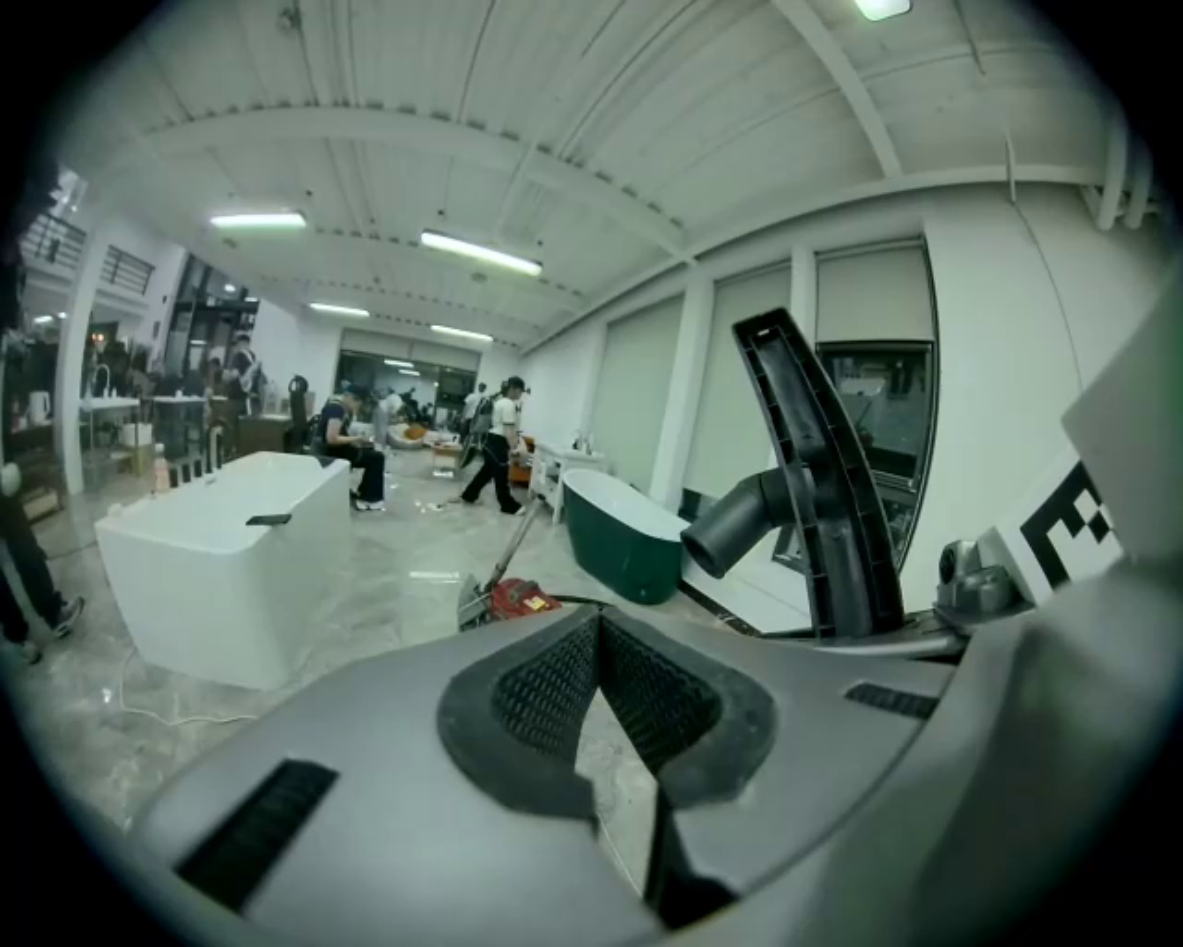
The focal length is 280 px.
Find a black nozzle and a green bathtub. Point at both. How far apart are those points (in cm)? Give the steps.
Black nozzle: pixel (758, 504), depth ~ 14.9 cm
Green bathtub: pixel (625, 541), depth ~ 173.3 cm
Offset in the image plane ~ 44.8 cm
Depth offset = 173.3 - 14.9 = 158.4 cm
Straight-line distance = sqrt(offset in the image plane**2 + depth offset**2) = sqrt(44.8**2 + 158.4**2) = 164.6 cm
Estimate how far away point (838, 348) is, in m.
1.359
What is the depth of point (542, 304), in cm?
399.6
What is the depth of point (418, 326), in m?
4.681
